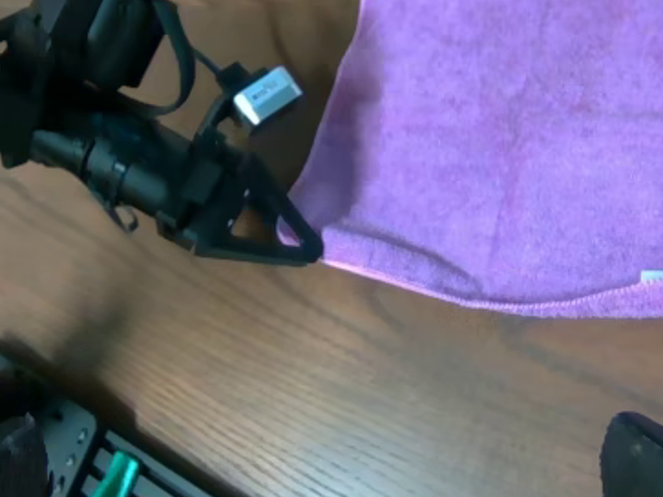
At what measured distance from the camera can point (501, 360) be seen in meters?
0.341

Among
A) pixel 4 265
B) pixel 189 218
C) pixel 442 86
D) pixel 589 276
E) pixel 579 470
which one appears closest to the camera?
pixel 579 470

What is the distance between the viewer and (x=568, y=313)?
33.1 cm

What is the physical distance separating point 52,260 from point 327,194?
0.296m

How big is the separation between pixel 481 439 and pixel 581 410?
0.055 meters

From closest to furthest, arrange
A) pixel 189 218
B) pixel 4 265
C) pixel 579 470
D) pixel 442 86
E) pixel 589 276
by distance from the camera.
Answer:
pixel 579 470 → pixel 589 276 → pixel 189 218 → pixel 442 86 → pixel 4 265

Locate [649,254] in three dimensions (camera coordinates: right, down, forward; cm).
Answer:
(17.3, 0.3, 32.5)

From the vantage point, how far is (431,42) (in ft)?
1.450

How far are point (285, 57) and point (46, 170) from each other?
0.960ft

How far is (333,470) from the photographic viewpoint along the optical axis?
0.364m

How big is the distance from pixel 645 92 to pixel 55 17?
0.342m

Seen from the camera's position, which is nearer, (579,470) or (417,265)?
(579,470)

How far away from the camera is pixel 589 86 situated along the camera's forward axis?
37.4 cm

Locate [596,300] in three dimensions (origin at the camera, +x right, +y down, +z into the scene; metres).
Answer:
(0.141, 0.028, 0.319)

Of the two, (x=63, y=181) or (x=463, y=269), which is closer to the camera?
(x=463, y=269)

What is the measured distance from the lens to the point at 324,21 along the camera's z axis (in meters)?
0.502

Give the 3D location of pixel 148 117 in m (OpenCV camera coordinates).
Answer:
(-0.114, -0.082, 0.366)

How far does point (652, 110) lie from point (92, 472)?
0.443 meters

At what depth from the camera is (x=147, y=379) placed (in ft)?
1.492

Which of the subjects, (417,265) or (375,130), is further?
(375,130)

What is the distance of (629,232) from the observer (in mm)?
334

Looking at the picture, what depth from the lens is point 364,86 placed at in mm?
457

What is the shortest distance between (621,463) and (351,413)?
0.290 metres
